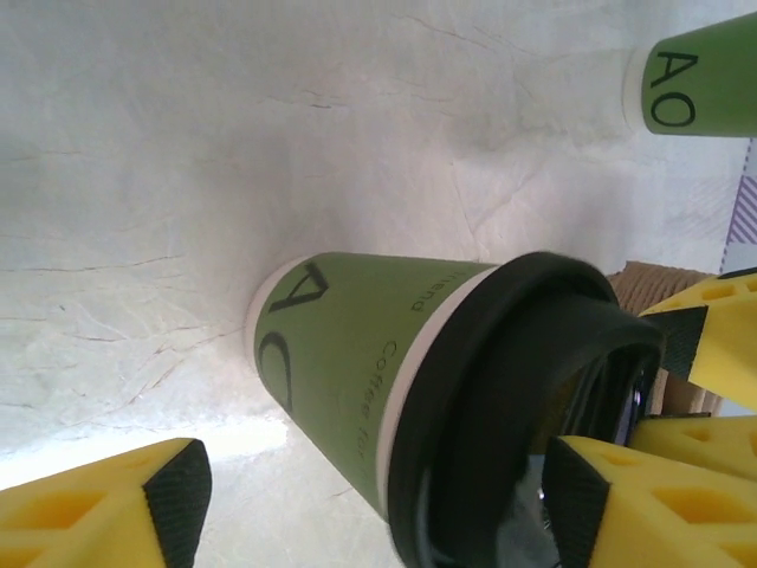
Operator: how far do my fingers have to go to hit the black lid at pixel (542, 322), each way
Measure in centimetres. A rough figure will do. Number only. Count right and up and forward as positive.
Robot: (+4, +2, +2)
